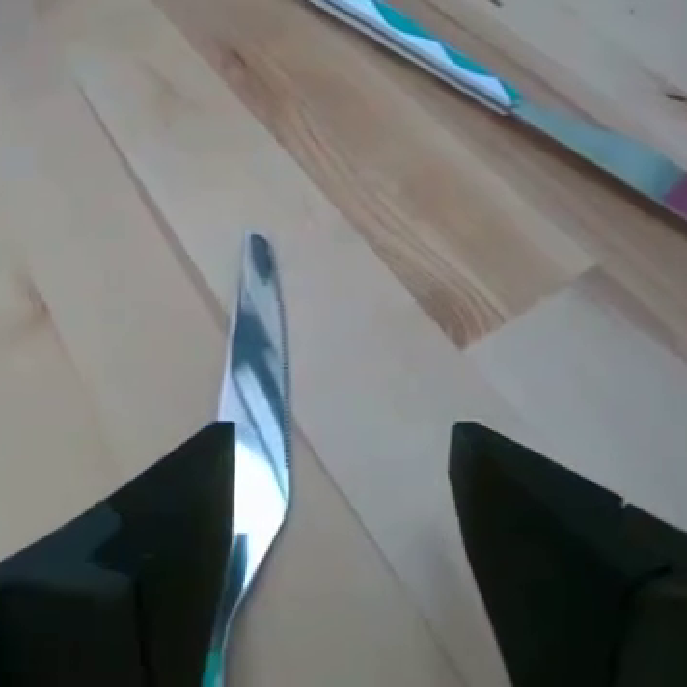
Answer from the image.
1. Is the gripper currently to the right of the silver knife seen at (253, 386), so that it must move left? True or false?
true
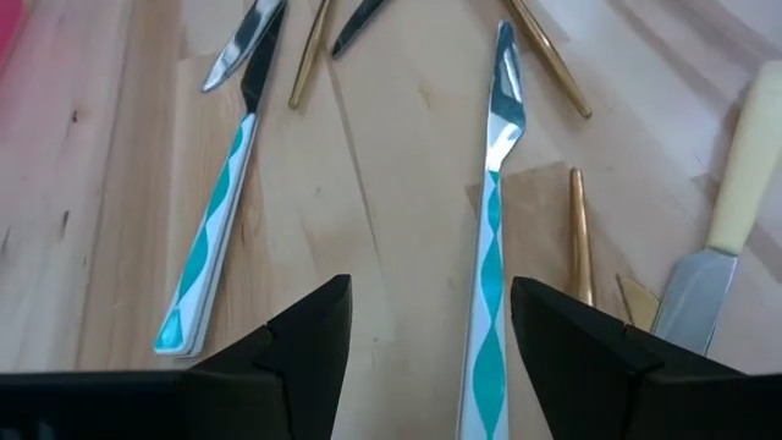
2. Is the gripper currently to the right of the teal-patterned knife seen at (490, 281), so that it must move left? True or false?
false
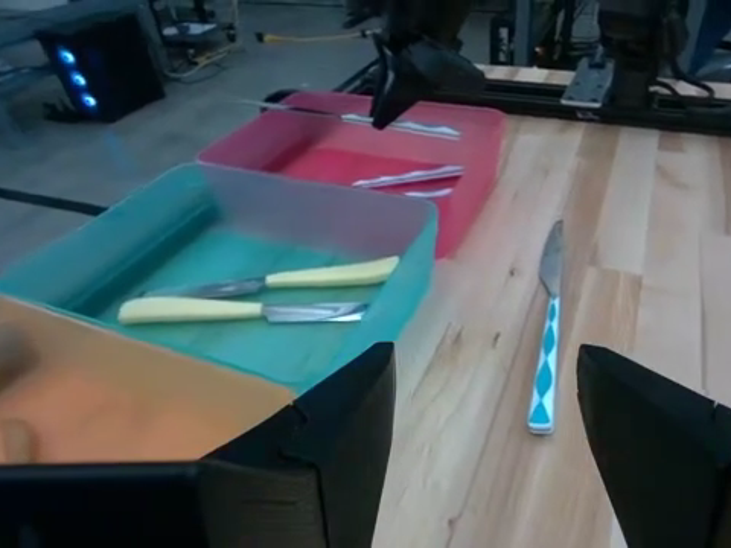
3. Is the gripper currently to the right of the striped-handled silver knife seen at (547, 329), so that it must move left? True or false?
false
